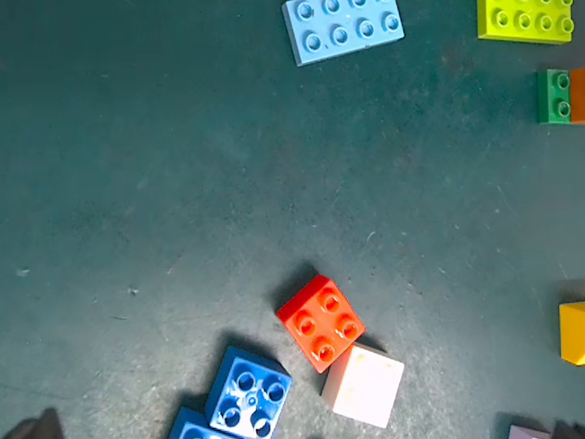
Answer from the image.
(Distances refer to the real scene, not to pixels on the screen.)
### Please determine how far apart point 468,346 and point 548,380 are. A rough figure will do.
0.06 metres

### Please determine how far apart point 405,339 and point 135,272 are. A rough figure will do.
0.15 metres

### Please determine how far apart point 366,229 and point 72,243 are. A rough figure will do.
0.15 metres

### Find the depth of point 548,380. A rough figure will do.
0.34 metres

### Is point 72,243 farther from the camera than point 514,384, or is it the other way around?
point 514,384

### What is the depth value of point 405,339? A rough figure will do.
0.31 metres

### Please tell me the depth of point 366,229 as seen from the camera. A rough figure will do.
0.30 metres

